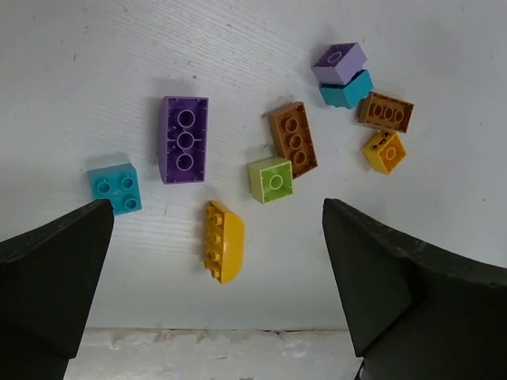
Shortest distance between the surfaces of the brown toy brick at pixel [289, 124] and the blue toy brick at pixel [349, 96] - 2.5cm
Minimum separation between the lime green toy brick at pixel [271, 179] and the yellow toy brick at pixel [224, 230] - 2.4cm
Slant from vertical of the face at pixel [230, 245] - 88 deg
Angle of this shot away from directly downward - 35 deg
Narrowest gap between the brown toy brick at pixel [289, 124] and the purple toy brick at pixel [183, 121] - 6.1cm
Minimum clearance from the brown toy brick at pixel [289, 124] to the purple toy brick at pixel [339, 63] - 2.6cm
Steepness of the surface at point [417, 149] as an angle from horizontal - 0 deg
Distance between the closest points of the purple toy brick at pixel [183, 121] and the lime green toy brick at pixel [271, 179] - 4.8cm
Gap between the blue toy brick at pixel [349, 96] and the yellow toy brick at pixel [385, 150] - 6.0cm
